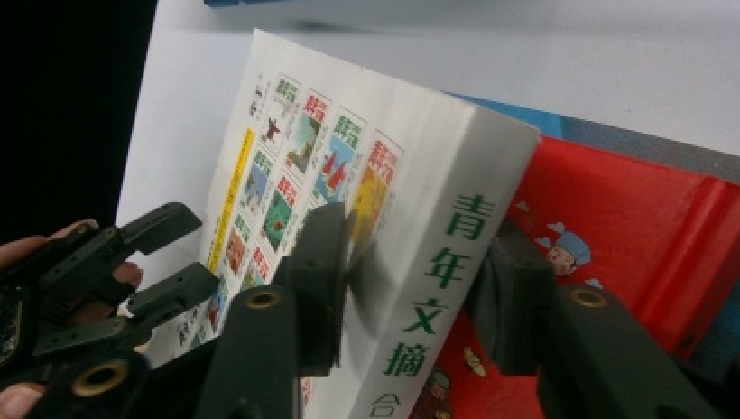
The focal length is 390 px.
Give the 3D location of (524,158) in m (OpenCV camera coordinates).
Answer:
(0.028, -0.009, 0.072)

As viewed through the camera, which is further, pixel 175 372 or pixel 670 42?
pixel 670 42

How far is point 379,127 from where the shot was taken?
9.2 cm

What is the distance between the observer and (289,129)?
16.1cm

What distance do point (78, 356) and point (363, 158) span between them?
191 millimetres

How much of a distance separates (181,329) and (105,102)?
3.185 ft

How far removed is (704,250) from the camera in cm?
7.2

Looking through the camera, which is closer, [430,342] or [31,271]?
[430,342]

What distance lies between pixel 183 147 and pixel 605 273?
0.959ft

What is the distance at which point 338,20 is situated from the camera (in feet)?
0.676

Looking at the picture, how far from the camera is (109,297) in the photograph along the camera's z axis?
24.1cm

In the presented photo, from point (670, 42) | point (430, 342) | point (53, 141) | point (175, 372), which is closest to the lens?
point (175, 372)

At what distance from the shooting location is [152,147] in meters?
0.326

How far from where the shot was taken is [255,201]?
181 millimetres

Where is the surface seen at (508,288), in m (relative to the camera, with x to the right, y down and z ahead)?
(0.025, 0.014, 0.070)

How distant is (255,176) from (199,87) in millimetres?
145

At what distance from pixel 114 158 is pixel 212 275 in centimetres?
104.4

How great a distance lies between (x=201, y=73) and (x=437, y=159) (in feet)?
0.885

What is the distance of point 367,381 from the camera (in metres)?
0.081

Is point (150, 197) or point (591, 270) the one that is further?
point (150, 197)

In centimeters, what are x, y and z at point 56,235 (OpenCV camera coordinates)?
(-18.9, 1.6, 23.3)

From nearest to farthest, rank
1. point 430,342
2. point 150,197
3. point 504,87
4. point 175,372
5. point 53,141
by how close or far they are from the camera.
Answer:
point 175,372
point 430,342
point 504,87
point 150,197
point 53,141

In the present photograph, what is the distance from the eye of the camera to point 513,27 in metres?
0.150
